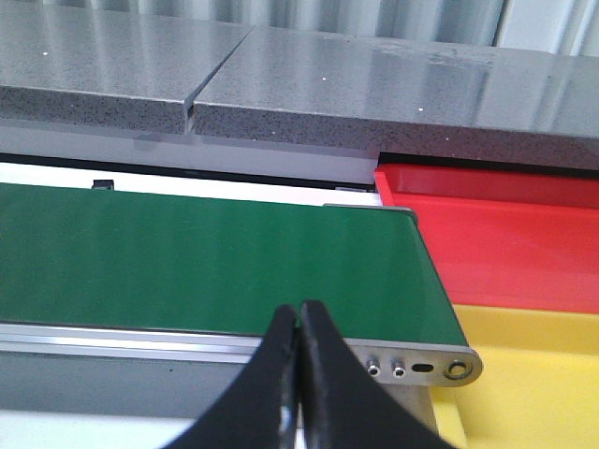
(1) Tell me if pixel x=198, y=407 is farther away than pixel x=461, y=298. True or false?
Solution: False.
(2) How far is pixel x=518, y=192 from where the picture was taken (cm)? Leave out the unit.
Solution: 55.1
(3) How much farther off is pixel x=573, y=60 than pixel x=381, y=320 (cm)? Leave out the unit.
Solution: 69.6
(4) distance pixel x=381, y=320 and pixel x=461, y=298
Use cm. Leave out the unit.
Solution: 11.1
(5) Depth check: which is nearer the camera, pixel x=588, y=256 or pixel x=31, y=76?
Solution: pixel x=588, y=256
